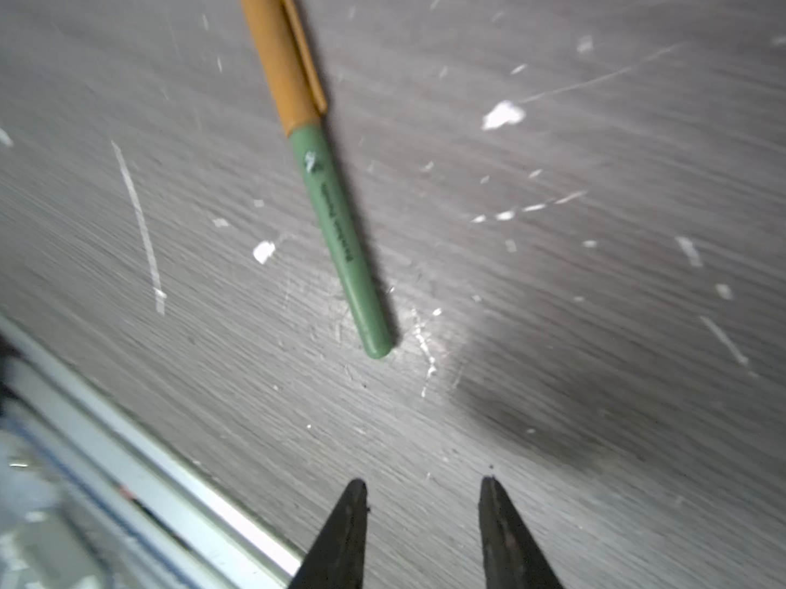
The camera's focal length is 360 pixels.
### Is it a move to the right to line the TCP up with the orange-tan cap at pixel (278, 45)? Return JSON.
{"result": false}

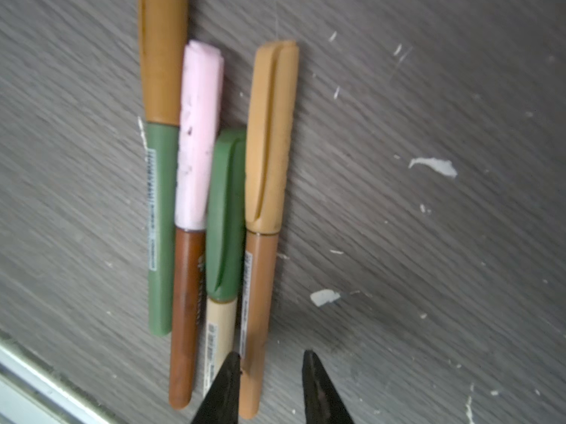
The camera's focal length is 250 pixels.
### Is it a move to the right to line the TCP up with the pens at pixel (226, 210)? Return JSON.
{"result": false}

